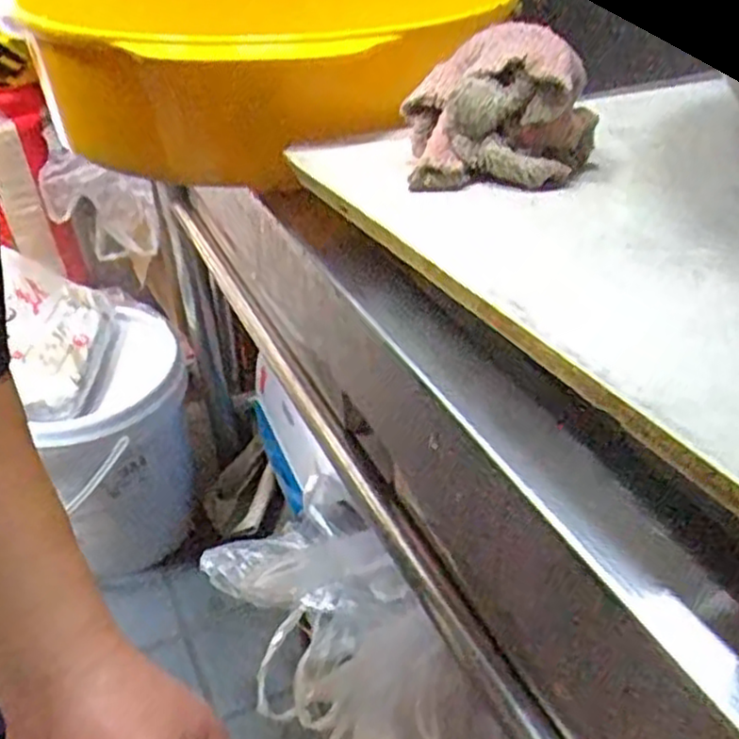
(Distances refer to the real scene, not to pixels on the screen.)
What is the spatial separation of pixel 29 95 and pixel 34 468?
3.856 feet

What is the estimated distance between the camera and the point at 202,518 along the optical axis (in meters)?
1.163

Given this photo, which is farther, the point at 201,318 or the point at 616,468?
the point at 201,318

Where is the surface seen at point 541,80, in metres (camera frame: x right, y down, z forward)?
(0.062, -0.103, 0.265)

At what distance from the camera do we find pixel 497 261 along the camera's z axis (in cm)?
32.1

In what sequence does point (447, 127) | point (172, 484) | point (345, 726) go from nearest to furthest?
point (447, 127) → point (345, 726) → point (172, 484)

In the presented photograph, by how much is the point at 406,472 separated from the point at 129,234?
0.942 meters

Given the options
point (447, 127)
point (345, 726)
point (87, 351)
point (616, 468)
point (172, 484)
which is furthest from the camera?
point (172, 484)

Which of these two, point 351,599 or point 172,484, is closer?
point 351,599

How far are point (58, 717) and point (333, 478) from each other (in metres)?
0.553

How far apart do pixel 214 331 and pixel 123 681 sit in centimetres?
82.5

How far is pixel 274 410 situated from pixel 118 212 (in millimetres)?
483

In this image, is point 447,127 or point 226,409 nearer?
point 447,127

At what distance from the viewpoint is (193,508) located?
1.165 meters

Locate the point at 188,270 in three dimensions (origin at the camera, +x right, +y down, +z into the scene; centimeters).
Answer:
(-26.9, -14.7, 109.7)

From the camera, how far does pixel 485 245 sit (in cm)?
31.8

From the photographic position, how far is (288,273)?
13.91 inches

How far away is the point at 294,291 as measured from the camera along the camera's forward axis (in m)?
0.357

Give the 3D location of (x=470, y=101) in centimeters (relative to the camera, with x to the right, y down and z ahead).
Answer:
(3.8, -10.1, 27.9)

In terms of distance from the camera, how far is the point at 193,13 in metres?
0.615

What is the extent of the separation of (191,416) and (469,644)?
0.819 m

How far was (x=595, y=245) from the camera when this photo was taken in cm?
26.7

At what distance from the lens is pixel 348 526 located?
2.835 ft
